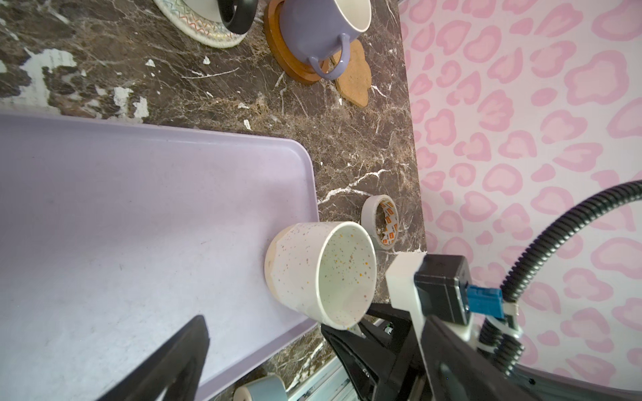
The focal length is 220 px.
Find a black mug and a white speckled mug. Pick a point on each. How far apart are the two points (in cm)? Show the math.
Black mug: at (237, 18), depth ≈ 17.7 cm
White speckled mug: at (319, 258), depth ≈ 18.1 cm
Difference in the image plane ≈ 18.9 cm
Depth difference = 18.1 − 17.7 = 0.4 cm
Distance = √(difference in the image plane² + depth difference²) = √(18.9² + 0.4²) = 18.9 cm
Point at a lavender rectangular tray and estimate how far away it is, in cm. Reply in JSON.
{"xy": [143, 215], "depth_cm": 18.3}
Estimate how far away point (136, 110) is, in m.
0.188
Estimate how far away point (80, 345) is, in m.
0.153
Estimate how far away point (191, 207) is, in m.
0.207
